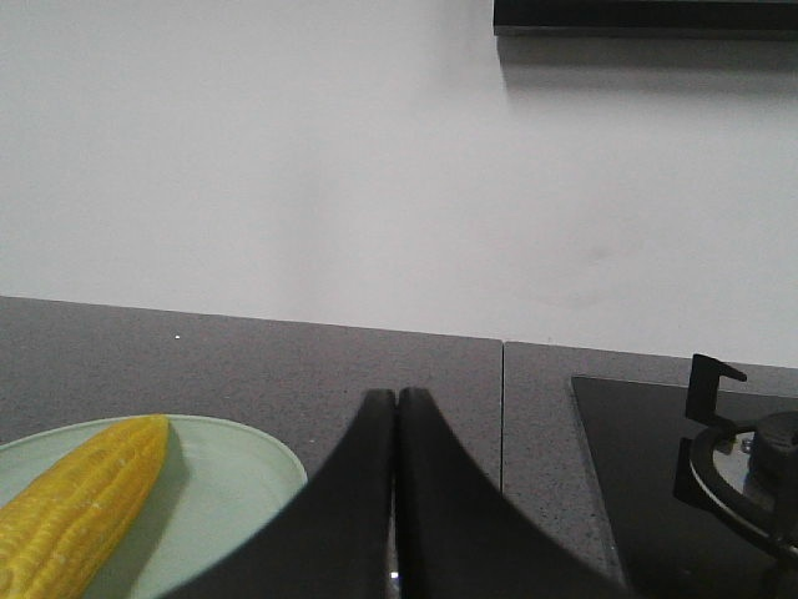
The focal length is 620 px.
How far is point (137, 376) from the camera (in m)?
0.53
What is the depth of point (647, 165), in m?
0.61
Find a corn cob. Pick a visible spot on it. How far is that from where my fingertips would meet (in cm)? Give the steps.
Where the fingertips would meet: pixel (398, 433), depth ~ 12.0 cm
Corn cob: pixel (62, 527), depth ~ 25.3 cm
Ahead = object depth - fingertip depth = 25.3 - 12.0 = 13.3 cm
Right of the fingertips ~ -13.6 cm
Down from the fingertips ~ 7.1 cm
Distance = sqrt(ahead**2 + right**2 + down**2) = sqrt(13.3**2 + (-13.6)**2 + 7.1**2) = 20.3 cm
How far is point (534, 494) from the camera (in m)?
0.38
